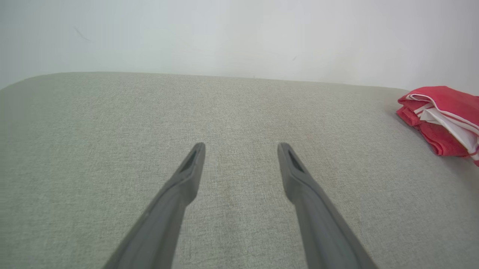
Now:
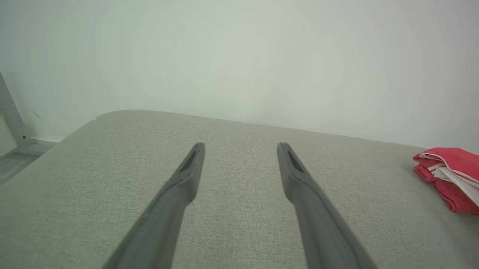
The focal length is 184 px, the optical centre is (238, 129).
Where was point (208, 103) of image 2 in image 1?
[160, 57]
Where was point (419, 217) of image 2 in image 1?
[408, 167]
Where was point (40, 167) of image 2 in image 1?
out of view
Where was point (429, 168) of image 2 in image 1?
[415, 110]
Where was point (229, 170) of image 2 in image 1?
[184, 141]
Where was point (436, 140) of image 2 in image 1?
[410, 80]
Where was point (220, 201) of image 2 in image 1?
hidden
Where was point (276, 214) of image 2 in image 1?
[248, 191]
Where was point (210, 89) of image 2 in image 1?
[159, 37]
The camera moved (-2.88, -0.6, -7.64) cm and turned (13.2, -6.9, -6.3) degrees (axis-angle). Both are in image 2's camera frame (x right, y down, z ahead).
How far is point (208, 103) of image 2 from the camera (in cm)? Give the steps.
In image 1: (160, 57)
Lens distortion: small
Corrected for the turn = (160, 57) rotated by (-13.2, 6.9, 6.3) degrees = (194, 98)
Shift in x = 194 - 208 = -14 px
Pixels from centre = 194 - 238 = -44 px
Depth = (focal length * move right - pixels from centre * move ahead) / shift = (184 * (-2.88) - (-44) * (-7.64)) / (-14) = (-529.92 - 336.16) / (-14) = -866.08 / (-14) = 61.9 cm
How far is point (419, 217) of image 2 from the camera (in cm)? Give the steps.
In image 1: (408, 167)
Lens distortion: too large to triangulate
Estimated depth ≈ 27.8 cm
